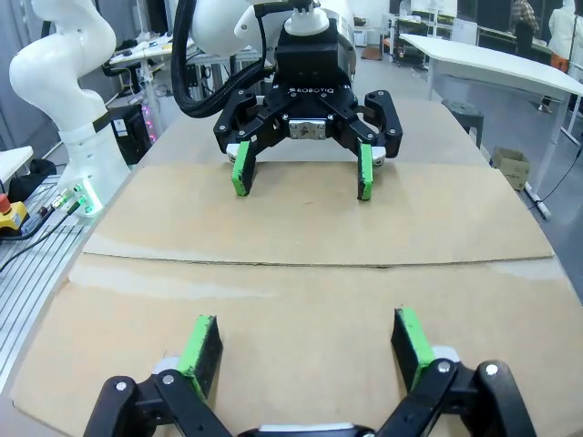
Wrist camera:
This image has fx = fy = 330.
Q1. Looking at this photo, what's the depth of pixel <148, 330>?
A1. 14.7 centimeters

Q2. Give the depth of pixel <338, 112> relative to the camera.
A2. 25.4 centimeters

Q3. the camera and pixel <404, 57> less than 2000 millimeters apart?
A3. no

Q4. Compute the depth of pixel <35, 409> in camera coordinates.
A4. 11.0 centimeters

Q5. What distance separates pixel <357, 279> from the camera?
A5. 16.9 centimeters

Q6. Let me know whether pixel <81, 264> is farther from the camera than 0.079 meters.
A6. yes

